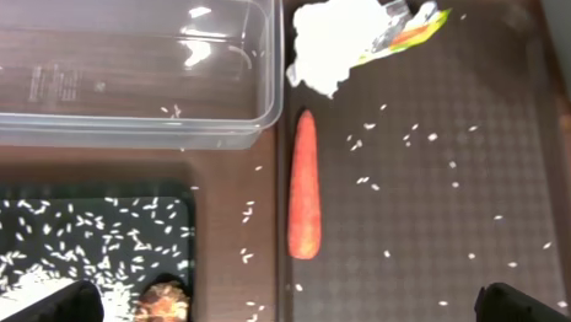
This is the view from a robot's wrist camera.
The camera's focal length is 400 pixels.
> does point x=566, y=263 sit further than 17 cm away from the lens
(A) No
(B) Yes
(B)
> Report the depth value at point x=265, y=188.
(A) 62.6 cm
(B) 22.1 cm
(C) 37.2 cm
(C)
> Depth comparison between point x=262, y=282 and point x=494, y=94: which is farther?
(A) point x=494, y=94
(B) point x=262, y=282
(A)
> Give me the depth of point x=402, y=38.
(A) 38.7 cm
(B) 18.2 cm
(A)
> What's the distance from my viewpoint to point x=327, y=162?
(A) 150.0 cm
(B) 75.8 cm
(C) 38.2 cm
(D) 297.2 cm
(C)
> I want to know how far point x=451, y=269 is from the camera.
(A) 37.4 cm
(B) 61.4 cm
(A)
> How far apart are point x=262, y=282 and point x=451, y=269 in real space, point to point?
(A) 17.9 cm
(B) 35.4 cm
(A)
